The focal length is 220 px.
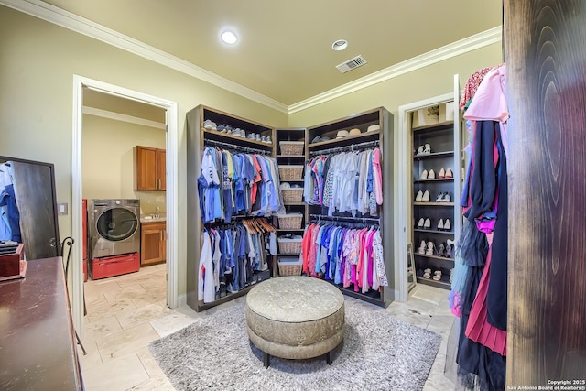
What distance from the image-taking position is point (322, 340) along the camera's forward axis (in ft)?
5.12

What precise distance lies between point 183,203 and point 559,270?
2.86 m

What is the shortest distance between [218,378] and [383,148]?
2.62 meters

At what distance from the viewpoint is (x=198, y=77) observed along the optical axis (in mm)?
2711

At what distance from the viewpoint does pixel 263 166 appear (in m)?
2.91

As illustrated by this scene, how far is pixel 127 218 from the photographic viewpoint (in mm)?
3742

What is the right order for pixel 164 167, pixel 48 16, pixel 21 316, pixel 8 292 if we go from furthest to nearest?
pixel 164 167
pixel 48 16
pixel 8 292
pixel 21 316

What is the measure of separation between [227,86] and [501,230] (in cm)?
317

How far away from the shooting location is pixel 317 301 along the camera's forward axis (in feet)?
5.63

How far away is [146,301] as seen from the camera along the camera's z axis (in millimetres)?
2670

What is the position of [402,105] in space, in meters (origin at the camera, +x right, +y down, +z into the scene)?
(1.33, -1.09, 2.65)

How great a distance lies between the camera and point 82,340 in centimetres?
194

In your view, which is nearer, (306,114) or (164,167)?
(306,114)

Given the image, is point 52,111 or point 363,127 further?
point 363,127

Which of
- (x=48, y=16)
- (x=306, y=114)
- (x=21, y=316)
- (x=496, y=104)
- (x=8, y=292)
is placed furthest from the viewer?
(x=306, y=114)

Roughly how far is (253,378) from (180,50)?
3.11 meters

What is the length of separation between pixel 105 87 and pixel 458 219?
3.18m

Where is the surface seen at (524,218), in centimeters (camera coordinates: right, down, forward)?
(62, 6, 59)

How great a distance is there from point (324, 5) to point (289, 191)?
2.10m

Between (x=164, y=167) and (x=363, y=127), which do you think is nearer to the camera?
(x=363, y=127)

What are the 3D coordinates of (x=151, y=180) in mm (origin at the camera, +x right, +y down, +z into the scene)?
(-2768, -287, 4273)

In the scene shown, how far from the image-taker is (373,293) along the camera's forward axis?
269 centimetres

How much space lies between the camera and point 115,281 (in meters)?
3.35
